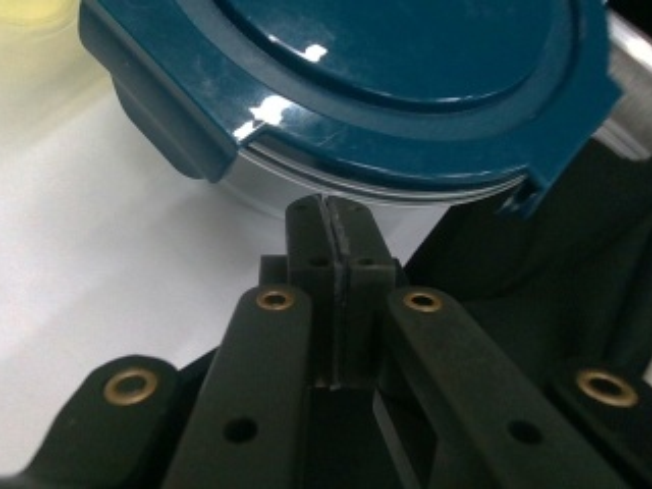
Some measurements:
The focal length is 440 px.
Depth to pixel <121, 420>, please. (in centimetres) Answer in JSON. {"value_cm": 5.1}
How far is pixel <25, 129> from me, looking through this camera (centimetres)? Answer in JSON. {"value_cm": 14.0}
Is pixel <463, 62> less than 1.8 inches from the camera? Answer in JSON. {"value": false}
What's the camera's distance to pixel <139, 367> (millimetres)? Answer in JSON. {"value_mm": 60}
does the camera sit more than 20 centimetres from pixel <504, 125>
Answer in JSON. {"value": false}
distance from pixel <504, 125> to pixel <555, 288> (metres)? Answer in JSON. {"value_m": 0.214}
